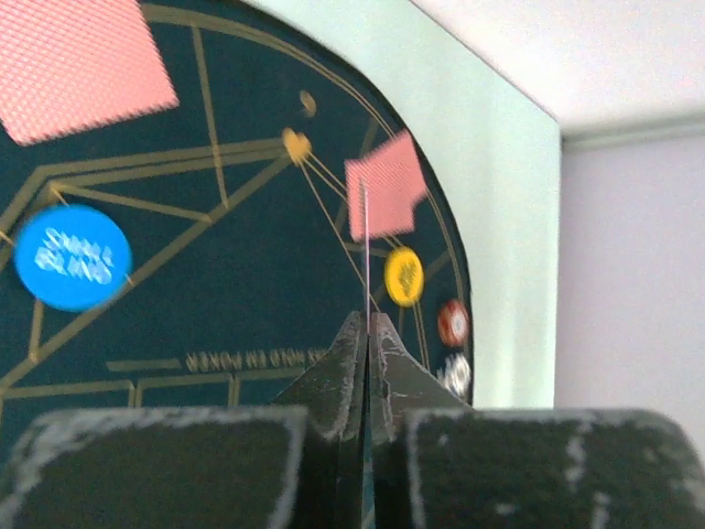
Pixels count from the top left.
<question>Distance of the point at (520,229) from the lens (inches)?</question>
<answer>25.8 in</answer>
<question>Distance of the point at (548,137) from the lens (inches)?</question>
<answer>29.1 in</answer>
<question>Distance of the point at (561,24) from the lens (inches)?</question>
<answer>19.2 in</answer>
